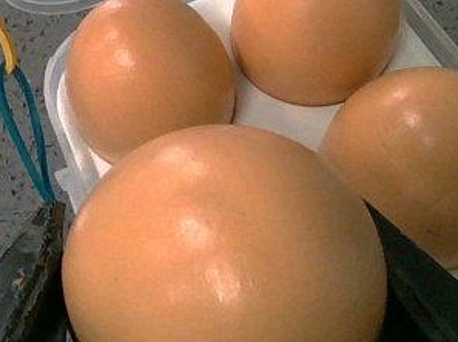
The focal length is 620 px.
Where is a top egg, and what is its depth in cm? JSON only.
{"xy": [148, 70], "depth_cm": 13.5}
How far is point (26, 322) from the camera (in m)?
0.07
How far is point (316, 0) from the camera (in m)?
0.14
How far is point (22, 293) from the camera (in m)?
0.07
